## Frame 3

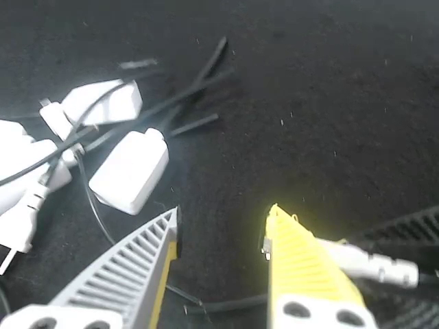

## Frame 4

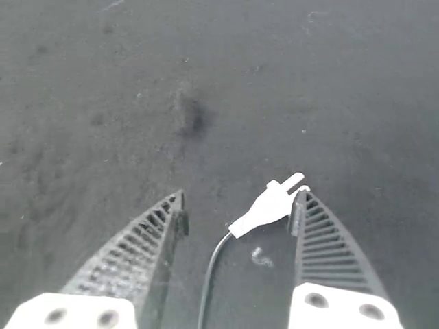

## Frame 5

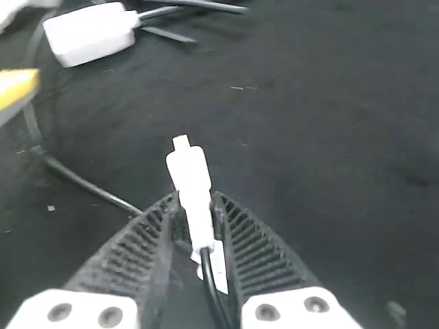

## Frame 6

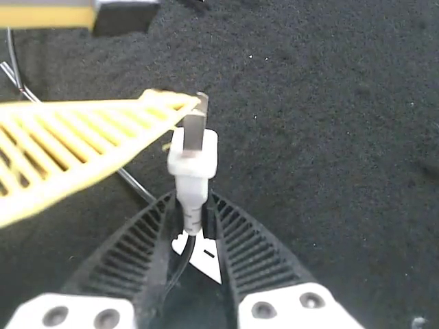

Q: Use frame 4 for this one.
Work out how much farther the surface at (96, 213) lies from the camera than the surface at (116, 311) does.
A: Approx. 12.5 centimetres.
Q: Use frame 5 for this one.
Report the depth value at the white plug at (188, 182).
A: Approx. 11.7 centimetres.
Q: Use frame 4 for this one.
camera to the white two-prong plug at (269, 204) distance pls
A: Approx. 19.2 centimetres.
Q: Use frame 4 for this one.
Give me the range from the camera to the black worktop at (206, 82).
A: Approx. 23.4 centimetres.
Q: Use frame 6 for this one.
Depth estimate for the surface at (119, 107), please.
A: Approx. 6.7 centimetres.
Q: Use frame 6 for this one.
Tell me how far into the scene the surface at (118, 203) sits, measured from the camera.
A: Approx. 17.5 centimetres.
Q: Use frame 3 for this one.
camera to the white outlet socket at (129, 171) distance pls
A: Approx. 18.6 centimetres.
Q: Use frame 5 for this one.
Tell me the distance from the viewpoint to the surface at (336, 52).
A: Approx. 24.1 centimetres.
